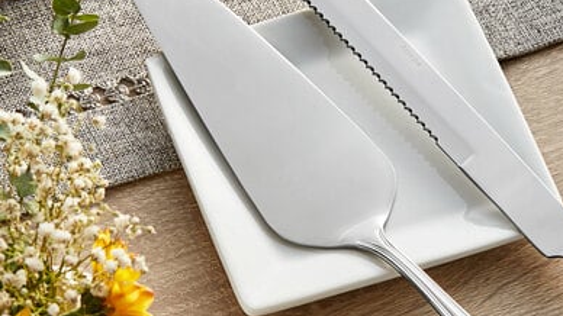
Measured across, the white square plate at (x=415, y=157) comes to 147 mm.
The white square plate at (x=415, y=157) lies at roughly 830 mm from the camera.
